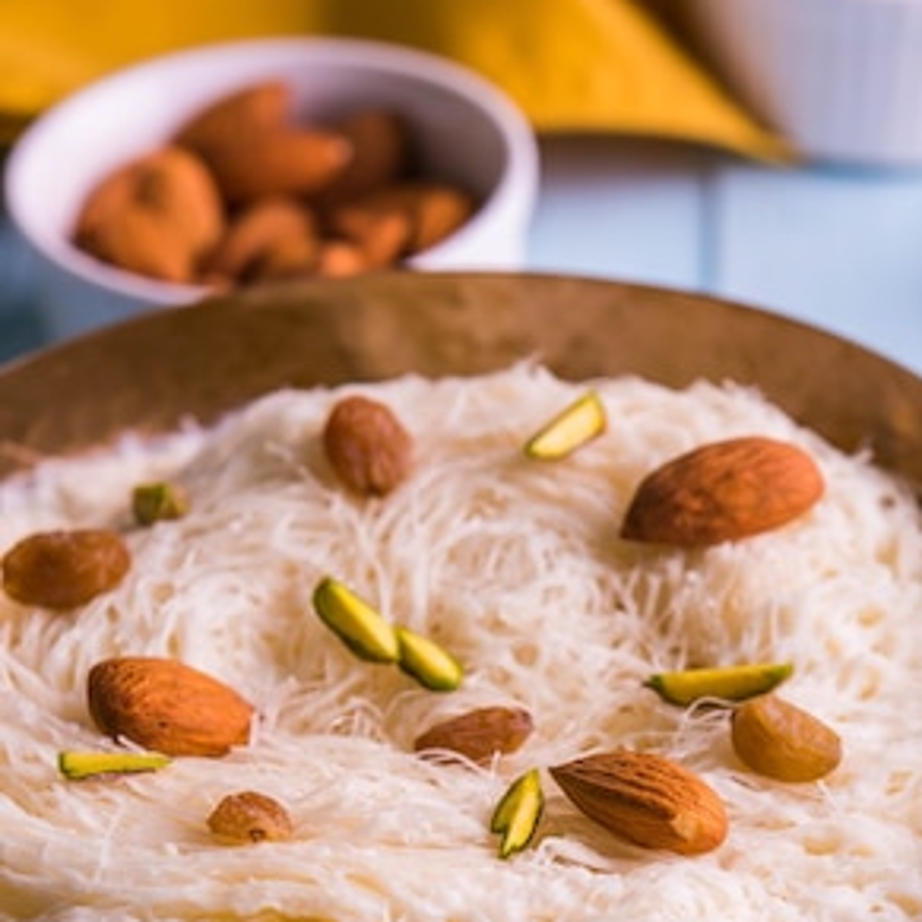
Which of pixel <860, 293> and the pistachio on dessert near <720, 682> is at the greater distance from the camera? pixel <860, 293>
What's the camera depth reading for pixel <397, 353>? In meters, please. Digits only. 0.503
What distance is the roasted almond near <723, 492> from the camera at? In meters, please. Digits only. 0.450
